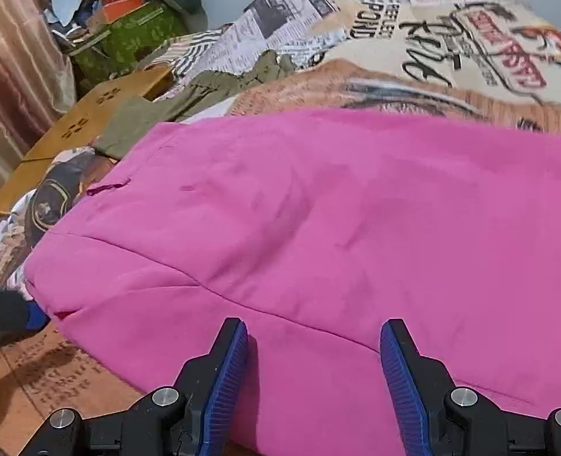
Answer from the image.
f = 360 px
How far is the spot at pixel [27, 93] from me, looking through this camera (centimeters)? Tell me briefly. 132.0 centimeters from the camera.
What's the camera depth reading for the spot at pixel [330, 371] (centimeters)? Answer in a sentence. I'd say 11.4 centimeters.
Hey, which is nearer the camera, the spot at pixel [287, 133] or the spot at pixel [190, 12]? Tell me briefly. Going with the spot at pixel [287, 133].
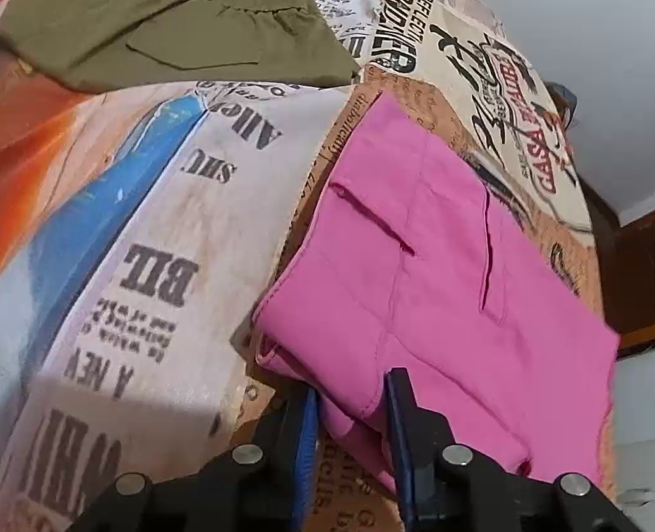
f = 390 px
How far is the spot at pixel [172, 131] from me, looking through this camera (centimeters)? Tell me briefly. 17.1 centimeters from the camera.
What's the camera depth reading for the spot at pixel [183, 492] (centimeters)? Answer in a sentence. I'd say 6.7 centimeters.
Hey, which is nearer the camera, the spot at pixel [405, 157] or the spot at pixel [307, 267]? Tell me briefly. Going with the spot at pixel [307, 267].
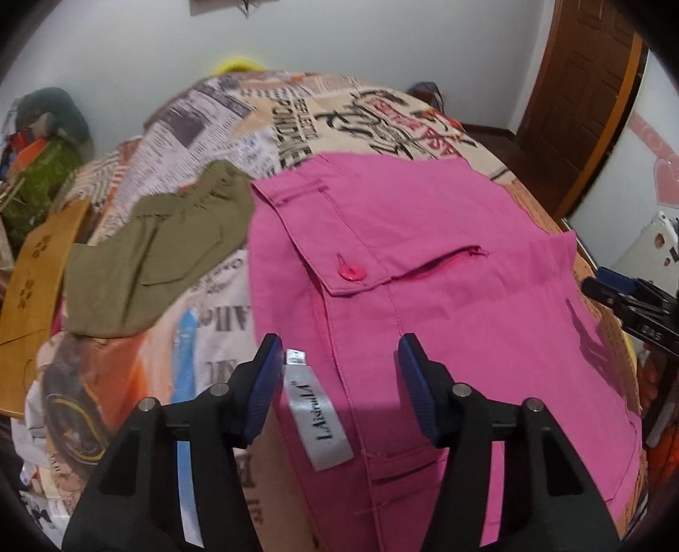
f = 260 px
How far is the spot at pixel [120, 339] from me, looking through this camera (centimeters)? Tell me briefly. 20.1 centimeters from the camera.
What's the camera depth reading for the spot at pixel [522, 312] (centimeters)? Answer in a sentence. I'd say 17.5 centimeters.
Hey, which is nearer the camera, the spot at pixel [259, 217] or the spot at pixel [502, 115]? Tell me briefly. Going with the spot at pixel [259, 217].
